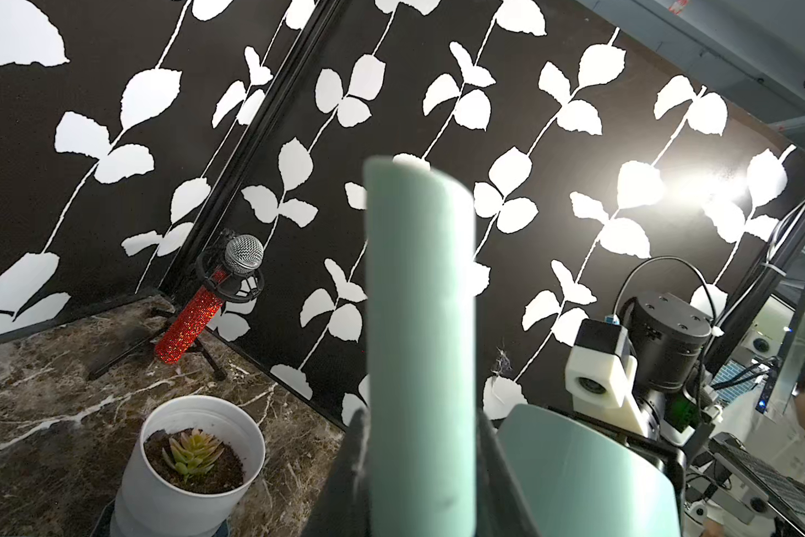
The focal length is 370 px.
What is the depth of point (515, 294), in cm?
79.0
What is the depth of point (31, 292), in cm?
53.2
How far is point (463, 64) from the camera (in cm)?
77.6
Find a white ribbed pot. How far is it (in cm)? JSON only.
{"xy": [164, 521], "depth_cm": 34.5}
